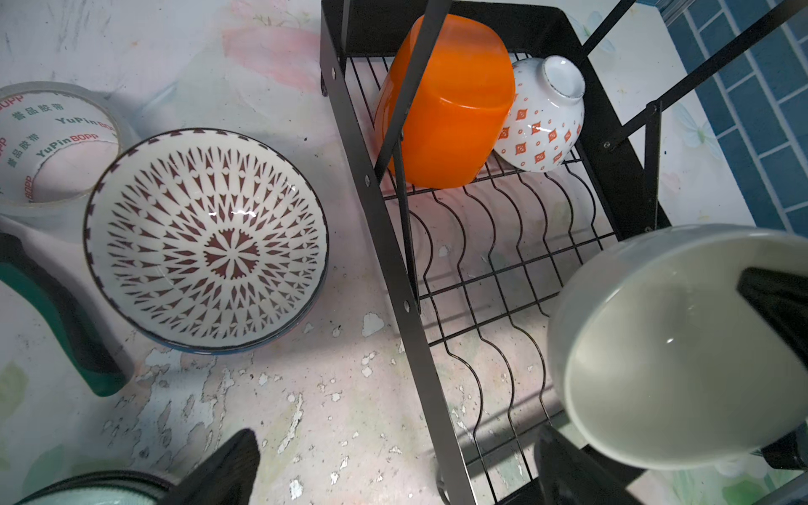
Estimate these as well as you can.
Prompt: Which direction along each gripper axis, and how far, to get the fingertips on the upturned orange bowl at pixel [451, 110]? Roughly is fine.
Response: The TCP reaches the upturned orange bowl at pixel [451, 110] after a tool-frame translation of 4 cm right, 10 cm up and 17 cm forward.

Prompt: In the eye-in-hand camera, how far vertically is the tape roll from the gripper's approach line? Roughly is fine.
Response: Target offset 8 cm up.

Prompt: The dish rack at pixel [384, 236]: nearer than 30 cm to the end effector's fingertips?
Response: yes

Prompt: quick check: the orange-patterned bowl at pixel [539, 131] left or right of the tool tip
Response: Right.

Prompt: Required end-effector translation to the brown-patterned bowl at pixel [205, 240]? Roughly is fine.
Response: 12 cm left, 2 cm up and 12 cm forward, relative to the hand.

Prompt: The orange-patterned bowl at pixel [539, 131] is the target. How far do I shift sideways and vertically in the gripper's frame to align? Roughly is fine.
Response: In gripper coordinates, pointing the fingers straight at the orange-patterned bowl at pixel [539, 131] calls for a shift of 15 cm right and 8 cm up.

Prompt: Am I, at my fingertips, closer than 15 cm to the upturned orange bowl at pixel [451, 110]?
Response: no

